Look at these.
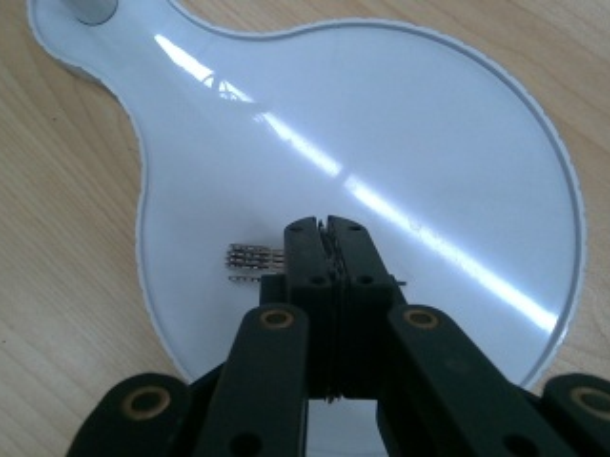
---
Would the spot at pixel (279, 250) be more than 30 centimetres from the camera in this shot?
No
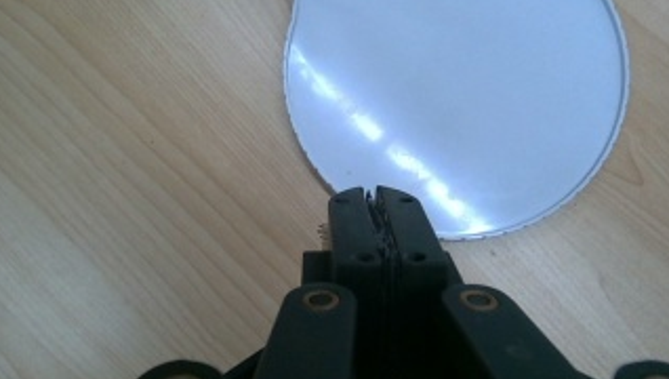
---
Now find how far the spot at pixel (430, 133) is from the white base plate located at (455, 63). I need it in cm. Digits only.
4
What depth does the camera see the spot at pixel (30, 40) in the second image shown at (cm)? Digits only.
25
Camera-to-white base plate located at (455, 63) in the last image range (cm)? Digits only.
23
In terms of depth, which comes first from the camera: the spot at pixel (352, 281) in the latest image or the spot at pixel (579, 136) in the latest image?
spot at pixel (352, 281) in the latest image
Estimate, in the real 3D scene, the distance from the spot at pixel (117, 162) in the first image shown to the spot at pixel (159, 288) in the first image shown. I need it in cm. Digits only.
6
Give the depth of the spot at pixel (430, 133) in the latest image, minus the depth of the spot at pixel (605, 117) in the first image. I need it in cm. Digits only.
6
